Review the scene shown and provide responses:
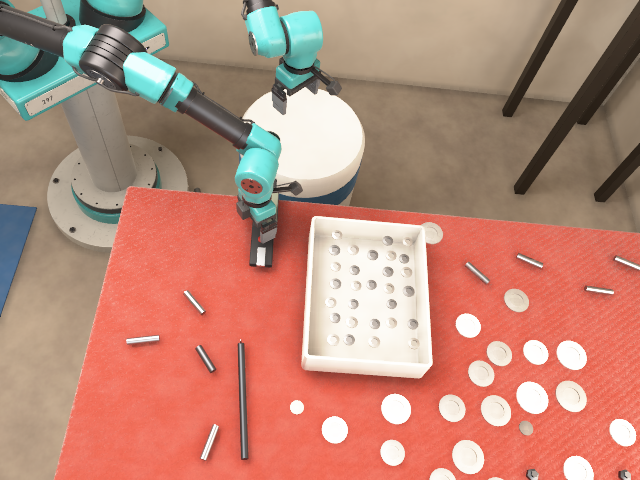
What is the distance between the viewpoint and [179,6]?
2.508m

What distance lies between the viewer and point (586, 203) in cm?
259.8

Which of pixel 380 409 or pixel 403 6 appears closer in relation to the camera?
pixel 380 409

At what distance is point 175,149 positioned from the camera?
2514 mm

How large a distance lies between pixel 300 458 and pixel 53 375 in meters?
1.156

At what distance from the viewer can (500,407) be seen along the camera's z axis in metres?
1.326

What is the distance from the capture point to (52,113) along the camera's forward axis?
2.542 m

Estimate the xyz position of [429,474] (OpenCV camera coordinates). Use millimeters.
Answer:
(232, 496, 1240)

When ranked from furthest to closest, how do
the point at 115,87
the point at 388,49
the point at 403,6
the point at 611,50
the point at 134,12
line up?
the point at 388,49, the point at 403,6, the point at 611,50, the point at 134,12, the point at 115,87

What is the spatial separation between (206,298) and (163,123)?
1422mm

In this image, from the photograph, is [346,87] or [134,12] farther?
[346,87]

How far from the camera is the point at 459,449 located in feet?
4.157

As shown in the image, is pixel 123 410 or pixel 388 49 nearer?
pixel 123 410

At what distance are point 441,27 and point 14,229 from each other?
6.352ft

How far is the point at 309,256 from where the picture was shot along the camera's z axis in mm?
1379

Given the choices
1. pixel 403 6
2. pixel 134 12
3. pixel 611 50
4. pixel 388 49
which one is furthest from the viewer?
pixel 388 49

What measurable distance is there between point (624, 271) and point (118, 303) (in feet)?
4.217

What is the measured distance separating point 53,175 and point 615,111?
2.546 meters

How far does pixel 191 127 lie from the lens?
2582 millimetres

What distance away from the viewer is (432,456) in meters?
1.259

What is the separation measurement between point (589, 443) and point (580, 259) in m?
0.477

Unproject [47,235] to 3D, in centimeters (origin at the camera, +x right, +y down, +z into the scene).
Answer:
(-104.8, -1.7, 225.1)

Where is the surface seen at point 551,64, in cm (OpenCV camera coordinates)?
(106.7, -80.9, 269.9)
